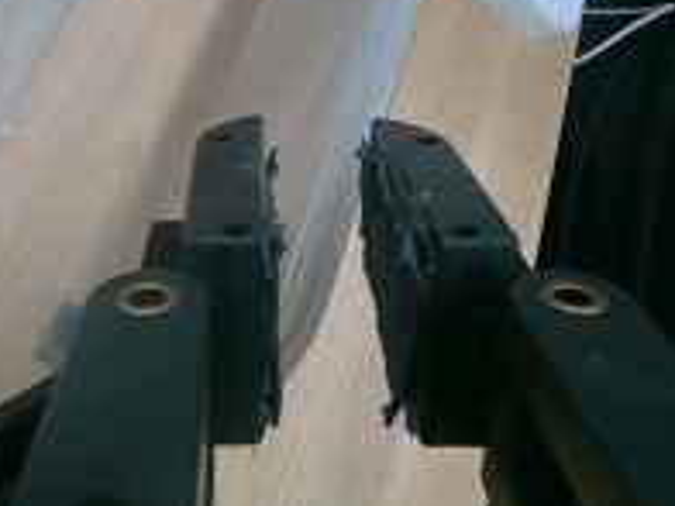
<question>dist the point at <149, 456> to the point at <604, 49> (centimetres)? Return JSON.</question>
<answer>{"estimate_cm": 29.2}</answer>
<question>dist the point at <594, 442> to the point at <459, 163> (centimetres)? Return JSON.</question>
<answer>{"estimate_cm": 4.8}</answer>
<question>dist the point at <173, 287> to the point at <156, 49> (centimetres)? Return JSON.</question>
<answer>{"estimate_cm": 15.2}</answer>
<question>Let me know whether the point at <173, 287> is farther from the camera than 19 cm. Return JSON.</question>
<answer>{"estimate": false}</answer>
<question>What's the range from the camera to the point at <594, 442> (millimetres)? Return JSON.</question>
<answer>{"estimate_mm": 61}</answer>
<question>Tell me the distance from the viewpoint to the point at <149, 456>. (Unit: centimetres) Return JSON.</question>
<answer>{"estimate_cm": 5.7}</answer>
